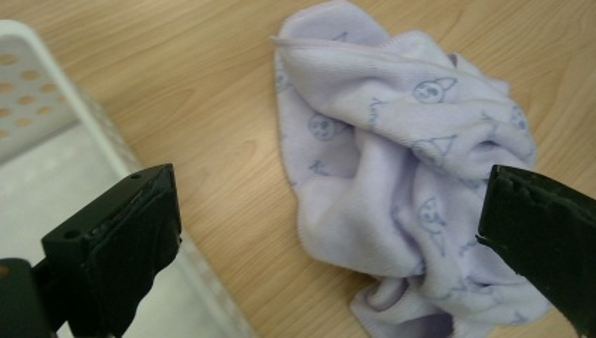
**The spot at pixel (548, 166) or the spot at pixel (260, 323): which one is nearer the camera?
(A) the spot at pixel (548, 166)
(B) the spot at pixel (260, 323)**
B

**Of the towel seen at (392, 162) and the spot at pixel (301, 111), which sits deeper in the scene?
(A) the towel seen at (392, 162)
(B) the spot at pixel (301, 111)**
B

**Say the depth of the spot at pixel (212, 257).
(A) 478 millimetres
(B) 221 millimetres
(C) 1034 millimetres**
B

